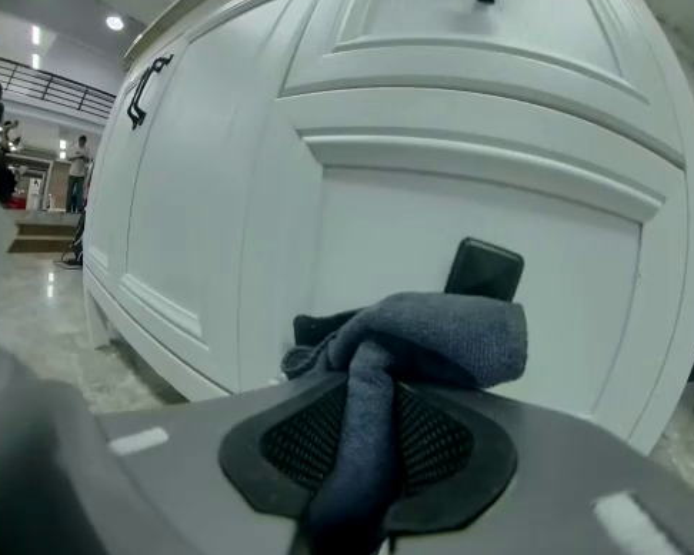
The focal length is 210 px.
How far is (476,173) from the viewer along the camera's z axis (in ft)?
0.251

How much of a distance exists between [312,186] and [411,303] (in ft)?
0.251

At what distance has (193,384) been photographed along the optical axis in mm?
159

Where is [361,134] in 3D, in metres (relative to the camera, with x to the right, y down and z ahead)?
(0.006, -0.067, 0.089)

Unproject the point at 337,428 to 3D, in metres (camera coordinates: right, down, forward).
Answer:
(-0.006, 0.072, 0.091)

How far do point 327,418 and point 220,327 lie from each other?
0.097m

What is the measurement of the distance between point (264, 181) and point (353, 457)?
0.148 m

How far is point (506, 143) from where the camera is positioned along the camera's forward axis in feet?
0.211

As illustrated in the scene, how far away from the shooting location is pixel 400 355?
0.094 metres

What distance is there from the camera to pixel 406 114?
80 millimetres

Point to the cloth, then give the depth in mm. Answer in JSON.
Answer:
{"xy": [443, 333], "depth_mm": 78}

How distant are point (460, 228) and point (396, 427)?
98mm

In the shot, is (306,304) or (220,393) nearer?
(306,304)

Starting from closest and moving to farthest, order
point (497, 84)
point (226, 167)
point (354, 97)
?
point (497, 84) → point (354, 97) → point (226, 167)

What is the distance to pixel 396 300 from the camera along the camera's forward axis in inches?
3.65

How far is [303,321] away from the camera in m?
0.116

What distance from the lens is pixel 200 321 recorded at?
0.147 meters

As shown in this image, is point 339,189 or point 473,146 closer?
point 473,146
